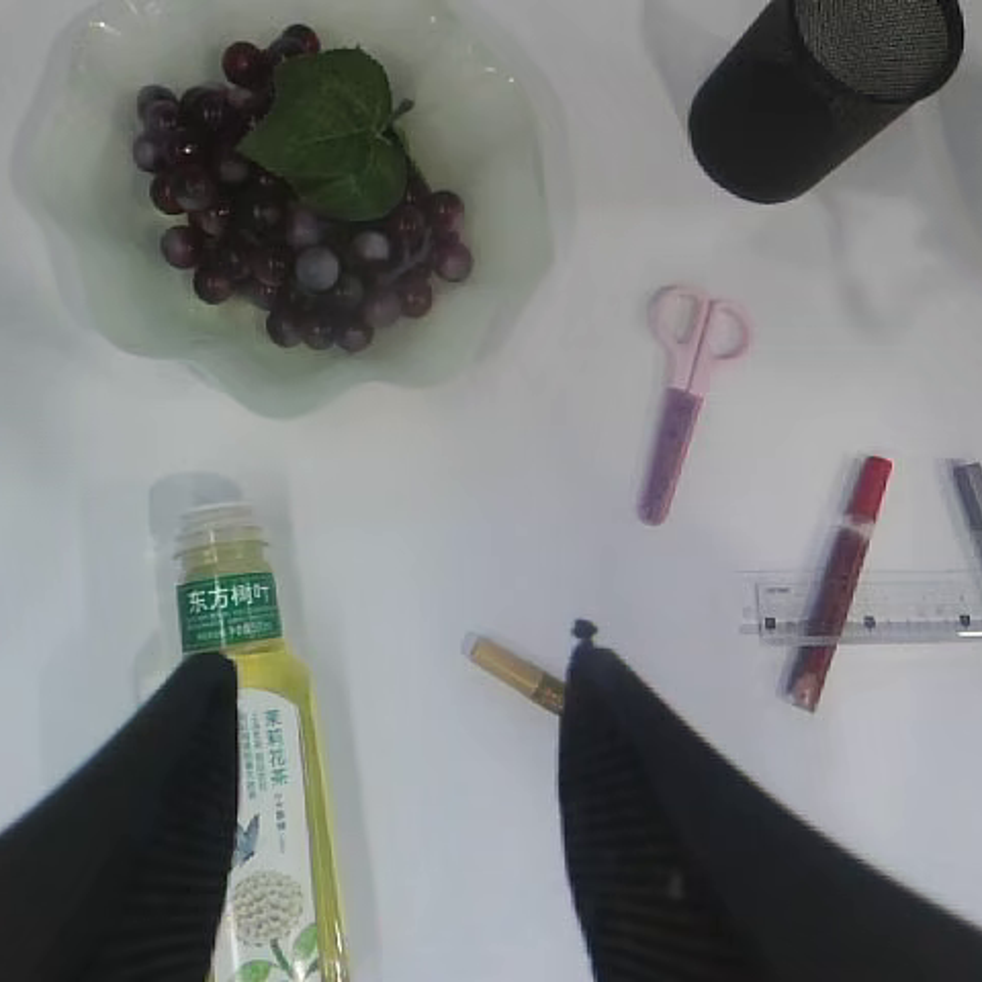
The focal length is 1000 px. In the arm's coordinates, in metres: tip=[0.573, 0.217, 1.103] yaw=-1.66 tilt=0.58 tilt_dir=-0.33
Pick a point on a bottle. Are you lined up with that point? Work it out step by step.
Bottle: pixel (281, 929)
Going straight down, the gripper lands at: (278, 678)
Gap right in the picture ≈ 0.004 m
Gap up in the picture ≈ -0.090 m
Picture right, in the arm's axes = (cos(yaw), sin(yaw)) = (cos(-1.66), sin(-1.66)) = (-0.089, -0.996)
Picture up, in the arm's axes = (-sin(yaw), cos(yaw)) = (0.996, -0.089)
Move = gap right * picture right + gap up * picture up = 0.004 * (-0.089, -0.996) + (-0.090) * (0.996, -0.089) = (-0.090, 0.004) m
New position = tip + move = (0.573, 0.217) + (-0.090, 0.004) = (0.483, 0.221) m
Length of the move = sqrt((-0.090)^2 + 0.004^2) = 0.090 m
Lined up (within 0.02 m)? 0.090 >= 0.02, so no
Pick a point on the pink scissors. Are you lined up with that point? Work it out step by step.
Pink scissors: pixel (702, 332)
Going straight down, the gripper lands at: (278, 678)
Gap right in the picture ≈ 0.211 m
Gap up in the picture ≈ 0.171 m
Picture right, in the arm's axes = (cos(yaw), sin(yaw)) = (cos(-1.66), sin(-1.66)) = (-0.089, -0.996)
Picture up, in the arm's axes = (-sin(yaw), cos(yaw)) = (0.996, -0.089)
Move = gap right * picture right + gap up * picture up = 0.211 * (-0.089, -0.996) + 0.171 * (0.996, -0.089) = (0.152, -0.225) m
New position = tip + move = (0.573, 0.217) + (0.152, -0.225) = (0.725, -0.008) m
Length of the move = sqrt(0.152^2 + (-0.225)^2) = 0.272 m
Lined up (within 0.02 m)? 0.272 >= 0.02, so no
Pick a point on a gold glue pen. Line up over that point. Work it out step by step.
Gold glue pen: pixel (485, 653)
Going straight down, the gripper lands at: (278, 678)
Gap right in the picture ≈ 0.096 m
Gap up in the picture ≈ 0.011 m
Picture right, in the arm's axes = (cos(yaw), sin(yaw)) = (cos(-1.66), sin(-1.66)) = (-0.089, -0.996)
Picture up, in the arm's axes = (-sin(yaw), cos(yaw)) = (0.996, -0.089)
Move = gap right * picture right + gap up * picture up = 0.096 * (-0.089, -0.996) + 0.011 * (0.996, -0.089) = (0.002, -0.097) m
New position = tip + move = (0.573, 0.217) + (0.002, -0.097) = (0.575, 0.120) m
Length of the move = sqrt(0.002^2 + (-0.097)^2) = 0.097 m
Lined up to begin with (within 0.02 m)? 0.097 >= 0.02, so no
